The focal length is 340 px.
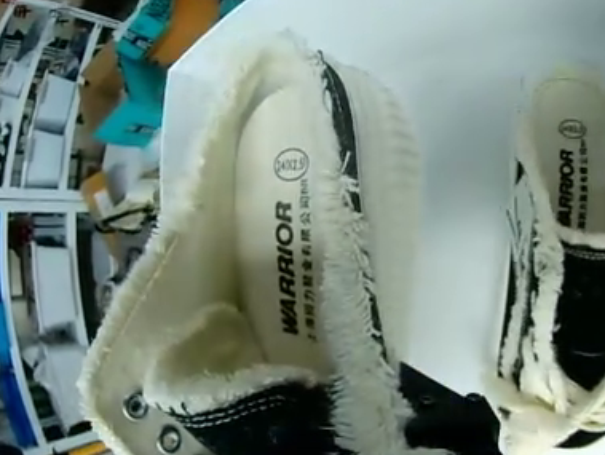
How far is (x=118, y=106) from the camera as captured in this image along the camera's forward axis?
1.246 meters

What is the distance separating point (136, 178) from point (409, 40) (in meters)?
1.762

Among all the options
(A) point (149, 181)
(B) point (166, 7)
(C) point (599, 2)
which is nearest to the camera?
(C) point (599, 2)

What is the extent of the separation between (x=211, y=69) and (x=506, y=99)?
0.201 metres

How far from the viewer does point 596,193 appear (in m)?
0.135

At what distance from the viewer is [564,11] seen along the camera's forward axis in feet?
0.505

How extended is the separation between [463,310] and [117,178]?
2034 millimetres

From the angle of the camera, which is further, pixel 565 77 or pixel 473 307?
pixel 473 307

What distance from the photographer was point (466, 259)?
208 mm

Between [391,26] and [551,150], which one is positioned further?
[391,26]

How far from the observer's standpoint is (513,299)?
0.155 meters

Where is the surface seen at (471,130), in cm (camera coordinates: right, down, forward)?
(11.5, -7.1, 20.8)

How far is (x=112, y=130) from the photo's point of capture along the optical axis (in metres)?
1.334

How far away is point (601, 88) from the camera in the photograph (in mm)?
124

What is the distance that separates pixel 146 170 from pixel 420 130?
1.678 metres

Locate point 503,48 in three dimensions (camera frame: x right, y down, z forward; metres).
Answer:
(0.137, -0.136, 0.190)

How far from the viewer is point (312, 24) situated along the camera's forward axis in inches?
7.13

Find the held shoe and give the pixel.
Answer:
(270, 254)
